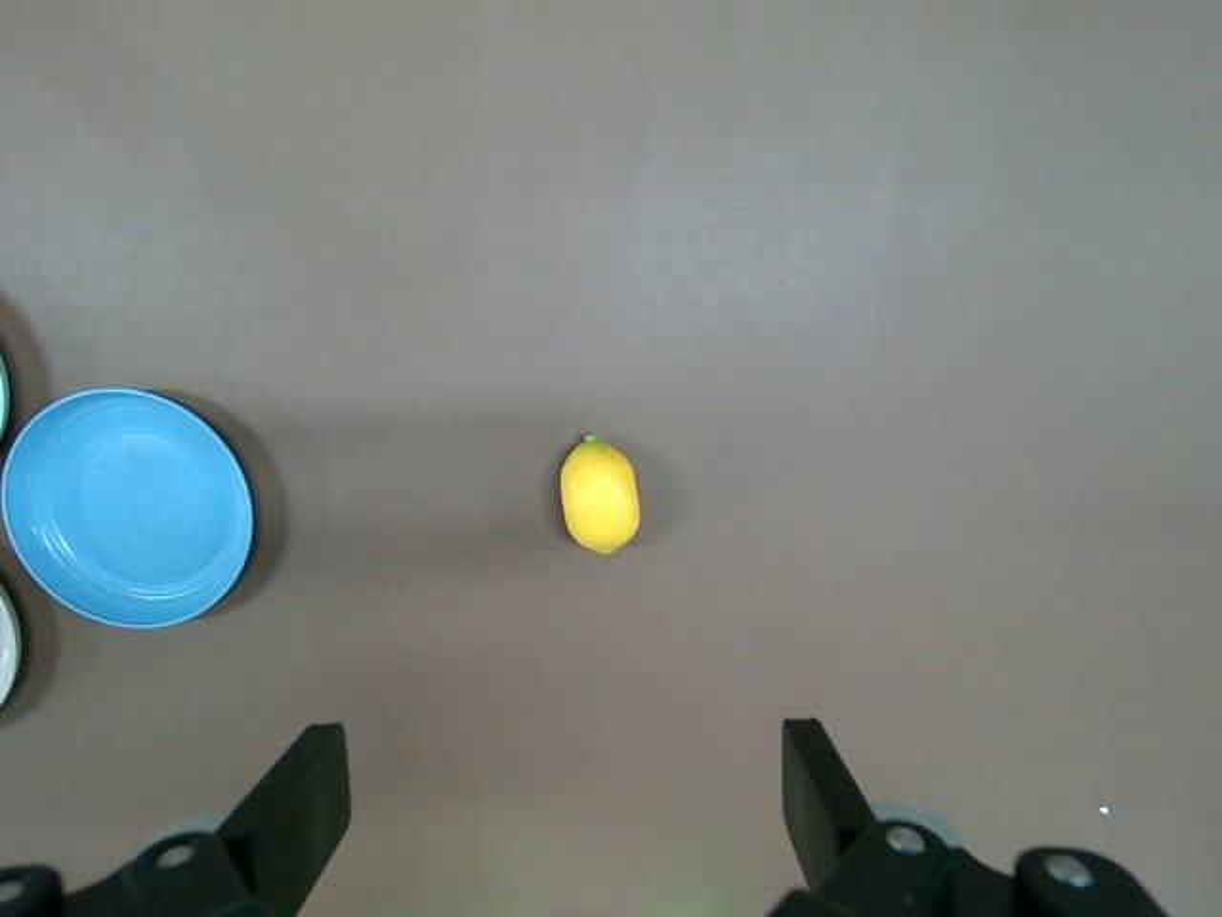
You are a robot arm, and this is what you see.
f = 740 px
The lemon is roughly 5.7 centimeters across.
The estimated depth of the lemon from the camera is 54.8 centimeters.
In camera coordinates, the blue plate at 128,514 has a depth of 60.7 centimeters.
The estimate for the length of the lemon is 9.1 centimeters.
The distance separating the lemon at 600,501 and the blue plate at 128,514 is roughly 39.7 centimeters.
